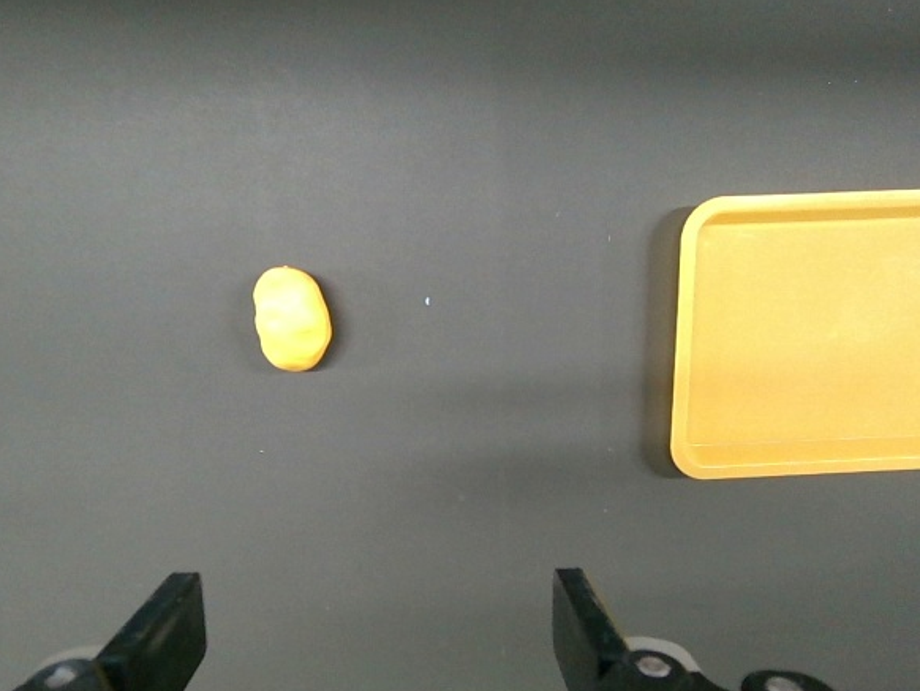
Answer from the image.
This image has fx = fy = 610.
The lumpy yellow-tan potato: still ahead of the fingertips after they advance 26 cm in the direction they face?
yep
Which way and how far, horizontally and vertically, to line the fingers up with the lumpy yellow-tan potato? Use centimeters.
10 cm left, 8 cm up
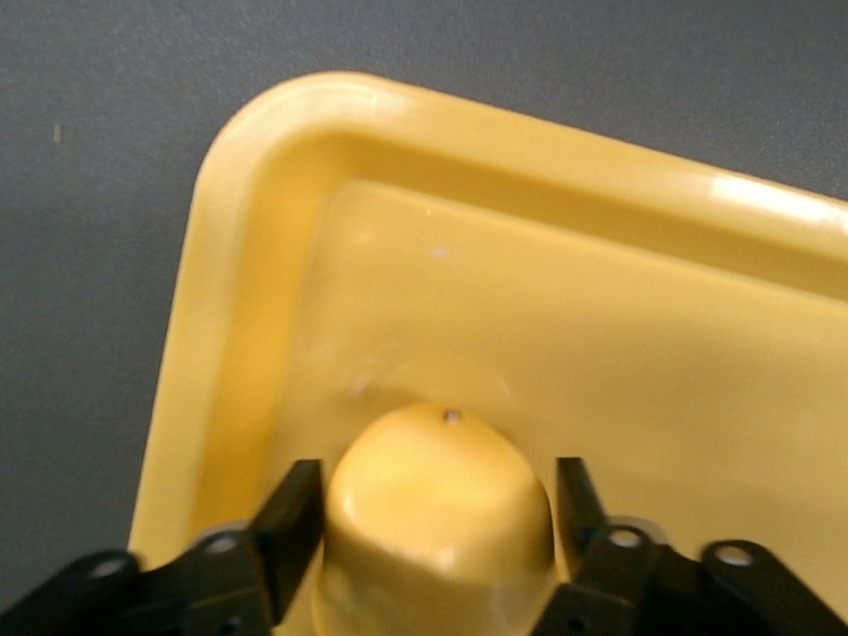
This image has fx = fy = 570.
Which way and how far, horizontally and vertically, to line the fingers up with the mustard-yellow tray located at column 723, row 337? Use centimeters.
9 cm right, 5 cm up
